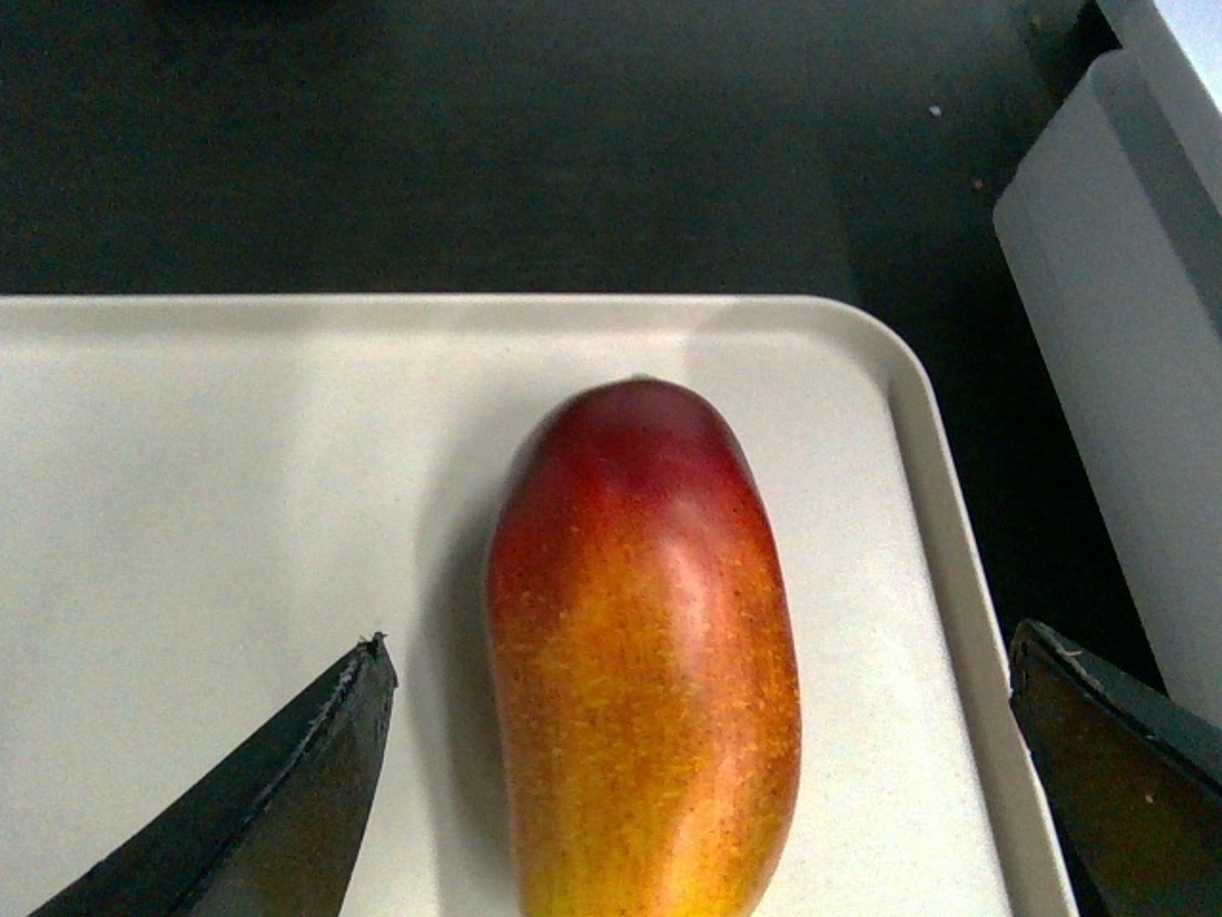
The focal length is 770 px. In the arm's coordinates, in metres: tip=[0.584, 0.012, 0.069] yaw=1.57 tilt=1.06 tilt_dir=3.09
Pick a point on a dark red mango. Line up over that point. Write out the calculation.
Dark red mango: at (644, 652)
Where the gripper would land: (673, 704)
Error right in the image ≈ -0.005 m
Error up in the image ≈ 0.009 m
Image right, in the arm's axes = (cos(yaw), sin(yaw)) = (cos(1.57), sin(1.57)) = (0.001, 1.000)
Image up, in the arm's axes = (-sin(yaw), cos(yaw)) = (-1.000, 0.001)
Move = error right * image right + error up * image up = -0.005 * (0.001, 1.000) + 0.009 * (-1.000, 0.001) = (-0.009, -0.005) m
Goal = tip + move = (0.584, 0.012) + (-0.009, -0.005) = (0.575, 0.007) m
Distance to move = sqrt((-0.009)^2 + (-0.005)^2) = 0.010 m
Already lined up (within 0.02 m)? 0.010 < 0.02, so yes
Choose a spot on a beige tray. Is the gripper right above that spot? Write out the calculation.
Beige tray: at (193, 495)
Where the gripper would land: (673, 704)
Error right in the image ≈ -0.115 m
Error up in the image ≈ 0.066 m
Image right, in the arm's axes = (cos(yaw), sin(yaw)) = (cos(1.57), sin(1.57)) = (0.001, 1.000)
Image up, in the arm's axes = (-sin(yaw), cos(yaw)) = (-1.000, 0.001)
Move = error right * image right + error up * image up = -0.115 * (0.001, 1.000) + 0.066 * (-1.000, 0.001) = (-0.066, -0.115) m
Goal = tip + move = (0.584, 0.012) + (-0.066, -0.115) = (0.518, -0.103) m
Distance to move = sqrt((-0.066)^2 + (-0.115)^2) = 0.133 m
Lined up (within 0.02 m)? 0.133 >= 0.02, so no
